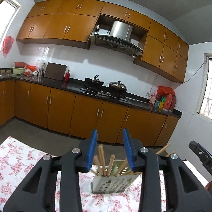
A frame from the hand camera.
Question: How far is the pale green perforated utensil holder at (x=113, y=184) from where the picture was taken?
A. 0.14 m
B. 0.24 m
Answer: B

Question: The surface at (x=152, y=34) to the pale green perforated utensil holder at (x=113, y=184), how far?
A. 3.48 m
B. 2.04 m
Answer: B

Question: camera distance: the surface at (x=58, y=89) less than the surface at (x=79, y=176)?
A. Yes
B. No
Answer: B

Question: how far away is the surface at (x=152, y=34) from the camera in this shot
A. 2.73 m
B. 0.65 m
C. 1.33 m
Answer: C

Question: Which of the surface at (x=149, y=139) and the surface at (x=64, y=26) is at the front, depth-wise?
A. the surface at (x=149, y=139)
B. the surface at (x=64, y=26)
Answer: B

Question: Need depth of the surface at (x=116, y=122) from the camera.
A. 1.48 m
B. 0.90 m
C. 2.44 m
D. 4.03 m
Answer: A

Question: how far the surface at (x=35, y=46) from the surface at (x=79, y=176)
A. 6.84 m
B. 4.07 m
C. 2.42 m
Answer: C

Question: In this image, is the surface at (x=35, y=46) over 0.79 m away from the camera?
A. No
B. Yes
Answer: B

